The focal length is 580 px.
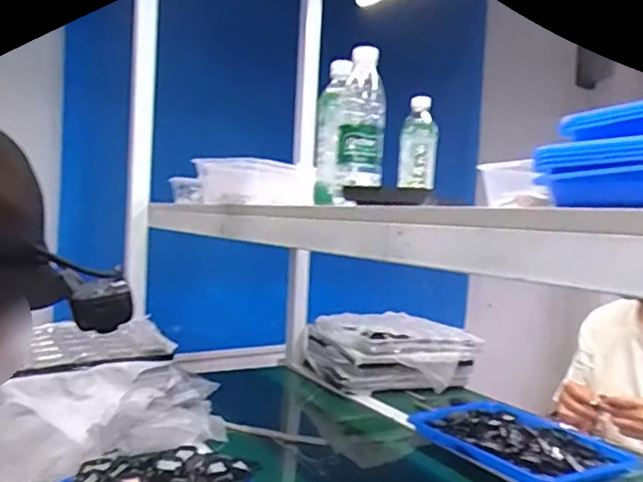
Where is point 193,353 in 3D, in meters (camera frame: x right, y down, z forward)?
(-0.419, 0.369, 1.891)

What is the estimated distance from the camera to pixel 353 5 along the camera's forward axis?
1442 millimetres

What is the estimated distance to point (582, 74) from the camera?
2571 millimetres

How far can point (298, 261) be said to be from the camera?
146.1 centimetres

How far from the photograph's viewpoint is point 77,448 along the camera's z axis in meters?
0.793

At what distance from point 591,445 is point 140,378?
756mm

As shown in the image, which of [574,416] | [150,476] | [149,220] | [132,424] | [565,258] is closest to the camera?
[565,258]

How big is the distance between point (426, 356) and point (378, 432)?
19.7 centimetres

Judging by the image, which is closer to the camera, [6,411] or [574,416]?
[6,411]

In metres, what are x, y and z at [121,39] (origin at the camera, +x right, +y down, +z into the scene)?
(-0.494, -0.496, 1.425)

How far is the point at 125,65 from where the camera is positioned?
56.14 inches

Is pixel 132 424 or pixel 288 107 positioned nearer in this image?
pixel 132 424

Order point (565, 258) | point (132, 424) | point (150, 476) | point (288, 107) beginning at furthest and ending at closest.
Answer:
1. point (288, 107)
2. point (132, 424)
3. point (150, 476)
4. point (565, 258)

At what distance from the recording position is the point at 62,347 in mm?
933

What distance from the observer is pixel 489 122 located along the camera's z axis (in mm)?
2498

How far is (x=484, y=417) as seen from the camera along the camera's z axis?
102.7cm

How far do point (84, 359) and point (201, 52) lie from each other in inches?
28.39

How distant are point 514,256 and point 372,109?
1.297 ft

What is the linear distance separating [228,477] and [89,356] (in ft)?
1.050

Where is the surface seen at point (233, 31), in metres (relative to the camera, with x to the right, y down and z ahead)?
(-0.211, -0.504, 1.391)

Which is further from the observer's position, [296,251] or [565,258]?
[296,251]

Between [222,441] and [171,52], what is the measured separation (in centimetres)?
76.0

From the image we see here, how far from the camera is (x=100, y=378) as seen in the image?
0.881 metres
